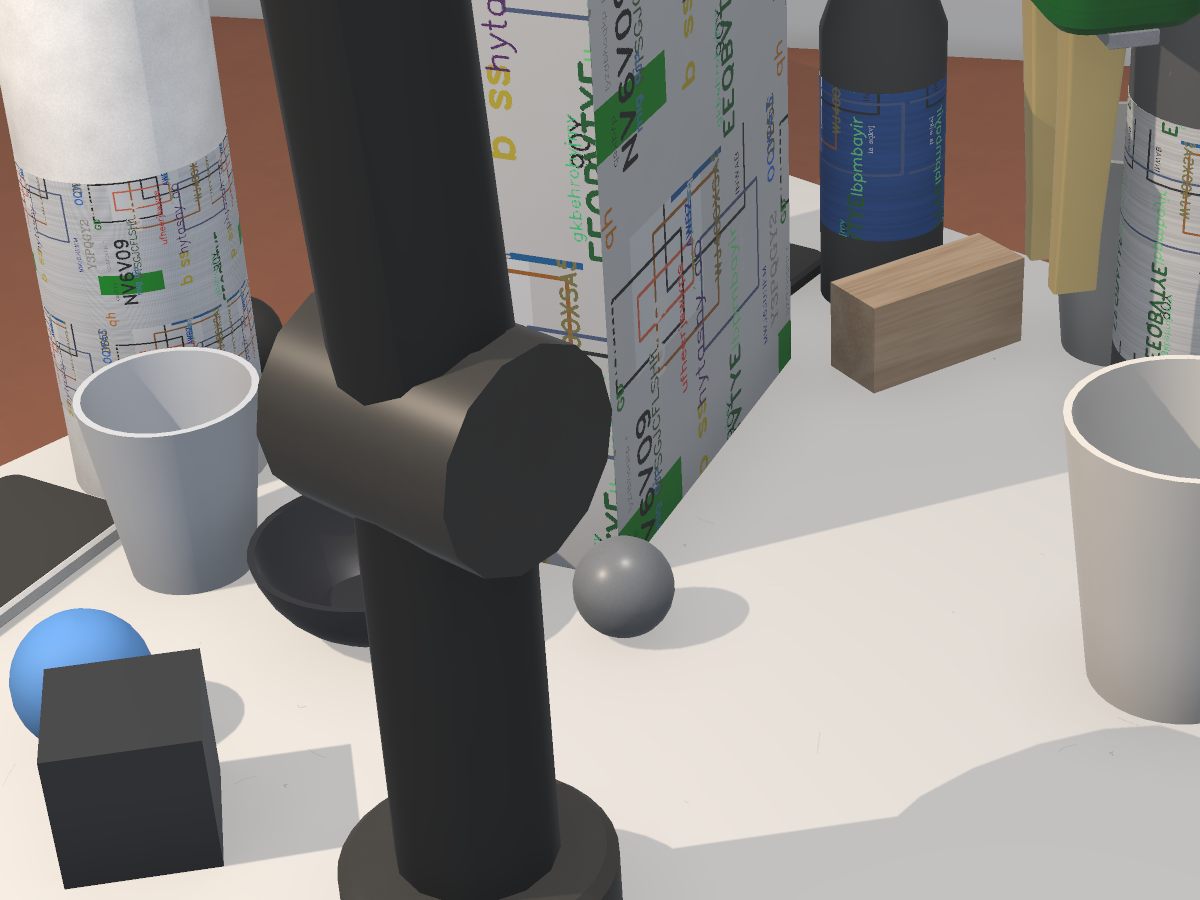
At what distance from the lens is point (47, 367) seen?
2.677m

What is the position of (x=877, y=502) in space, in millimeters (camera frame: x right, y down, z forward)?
(118, 22, 998)

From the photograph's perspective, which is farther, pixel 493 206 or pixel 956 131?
pixel 956 131

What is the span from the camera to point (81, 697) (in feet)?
2.667

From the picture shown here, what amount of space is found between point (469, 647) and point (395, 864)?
10.5 cm

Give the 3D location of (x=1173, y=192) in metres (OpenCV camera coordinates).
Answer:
(0.232, -0.104, 0.952)

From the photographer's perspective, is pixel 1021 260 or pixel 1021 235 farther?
pixel 1021 235

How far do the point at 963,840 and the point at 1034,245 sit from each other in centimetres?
26.8

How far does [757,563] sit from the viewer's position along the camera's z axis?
0.962 metres

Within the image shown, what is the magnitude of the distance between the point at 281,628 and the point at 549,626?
0.108 metres

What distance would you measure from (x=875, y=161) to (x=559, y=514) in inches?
18.64

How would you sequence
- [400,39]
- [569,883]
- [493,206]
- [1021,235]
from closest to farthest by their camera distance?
[400,39]
[493,206]
[569,883]
[1021,235]

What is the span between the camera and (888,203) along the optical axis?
1.113 m

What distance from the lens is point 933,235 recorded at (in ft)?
3.720

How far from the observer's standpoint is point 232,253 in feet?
3.264

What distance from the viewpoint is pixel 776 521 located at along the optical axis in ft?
3.244

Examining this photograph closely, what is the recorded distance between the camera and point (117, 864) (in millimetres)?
808
